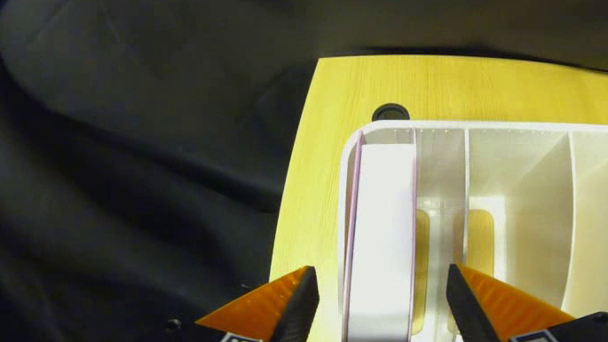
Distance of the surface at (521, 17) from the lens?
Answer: about 9.4 inches
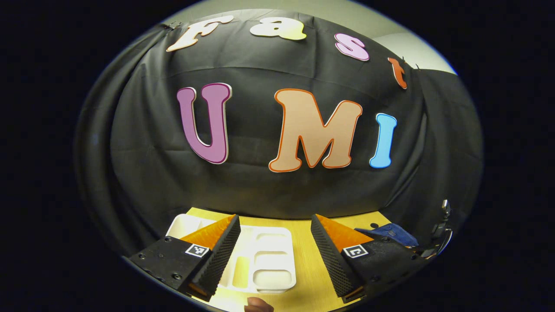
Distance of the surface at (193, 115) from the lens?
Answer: about 15.8 inches
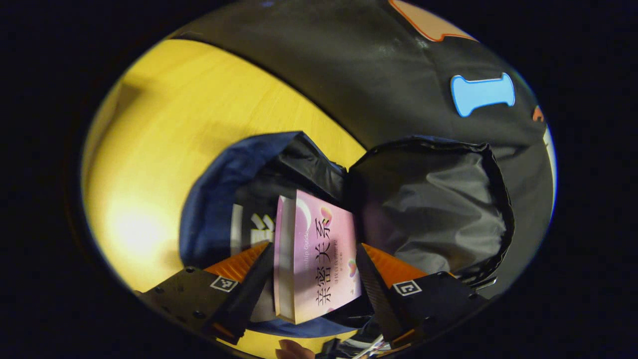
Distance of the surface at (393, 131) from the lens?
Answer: about 16.2 inches
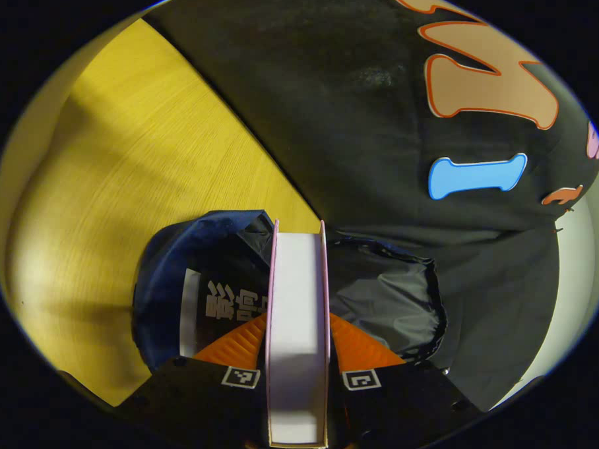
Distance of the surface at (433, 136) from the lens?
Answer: about 11.4 inches
